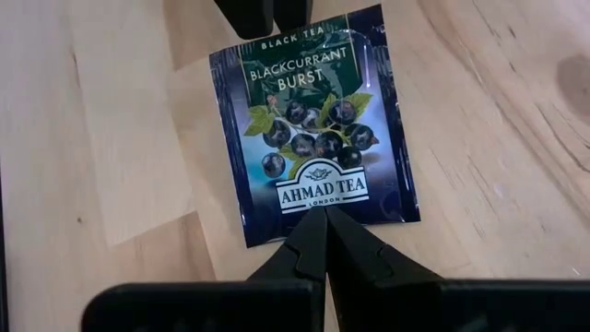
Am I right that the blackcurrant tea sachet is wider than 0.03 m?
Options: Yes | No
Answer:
Yes
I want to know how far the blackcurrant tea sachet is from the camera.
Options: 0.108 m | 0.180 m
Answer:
0.108 m
